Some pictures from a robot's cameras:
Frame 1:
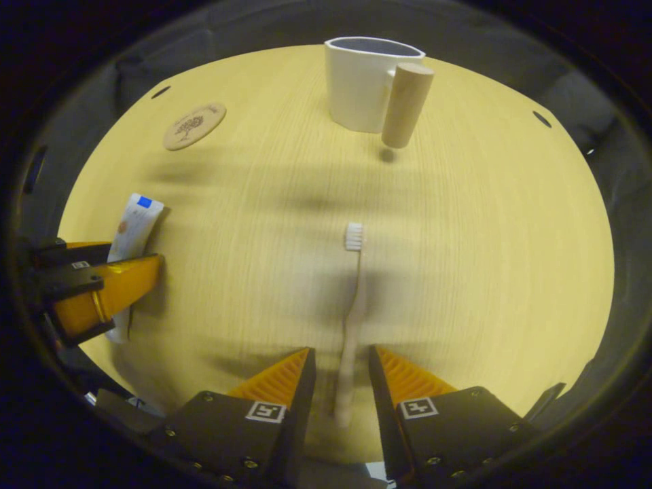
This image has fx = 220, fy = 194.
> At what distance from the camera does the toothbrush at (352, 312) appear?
approximately 15 cm
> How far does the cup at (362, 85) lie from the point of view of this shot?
approximately 14 cm
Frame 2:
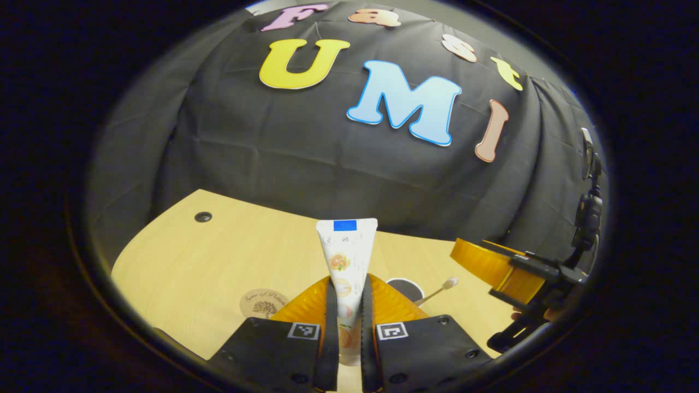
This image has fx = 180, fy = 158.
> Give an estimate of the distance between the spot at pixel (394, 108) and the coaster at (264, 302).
approximately 78 cm
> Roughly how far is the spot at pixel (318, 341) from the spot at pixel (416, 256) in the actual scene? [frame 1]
approximately 10 cm
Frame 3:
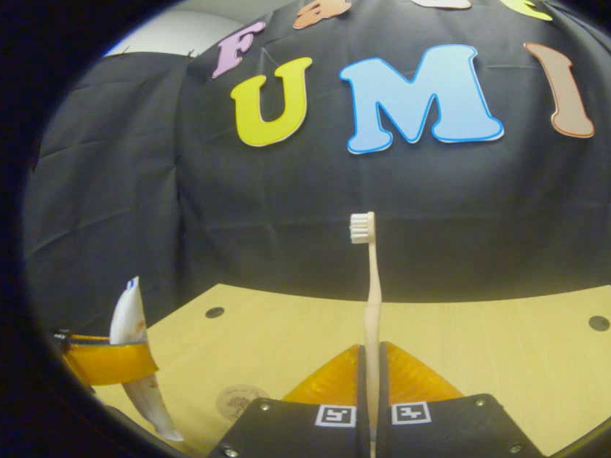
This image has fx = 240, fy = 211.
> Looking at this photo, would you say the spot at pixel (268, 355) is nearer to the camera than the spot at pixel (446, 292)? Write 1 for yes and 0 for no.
1
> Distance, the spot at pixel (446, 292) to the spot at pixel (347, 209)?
approximately 34 cm
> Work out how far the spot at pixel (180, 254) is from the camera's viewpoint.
approximately 89 cm
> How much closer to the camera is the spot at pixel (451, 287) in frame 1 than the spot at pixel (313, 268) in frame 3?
51 cm
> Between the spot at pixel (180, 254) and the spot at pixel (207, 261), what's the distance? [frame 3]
approximately 13 cm
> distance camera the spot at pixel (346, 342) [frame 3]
approximately 39 cm
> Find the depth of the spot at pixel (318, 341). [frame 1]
approximately 15 cm
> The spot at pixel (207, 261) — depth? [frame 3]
approximately 93 cm
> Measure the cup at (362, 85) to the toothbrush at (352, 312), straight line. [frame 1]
approximately 21 cm
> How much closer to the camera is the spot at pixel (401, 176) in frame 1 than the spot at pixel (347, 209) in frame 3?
39 cm
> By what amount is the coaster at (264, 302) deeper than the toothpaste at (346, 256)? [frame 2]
approximately 16 cm
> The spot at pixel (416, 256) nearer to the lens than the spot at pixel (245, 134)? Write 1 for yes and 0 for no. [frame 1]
1
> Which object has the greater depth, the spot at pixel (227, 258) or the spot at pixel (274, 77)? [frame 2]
the spot at pixel (274, 77)
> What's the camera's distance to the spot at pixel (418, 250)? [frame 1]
approximately 16 cm
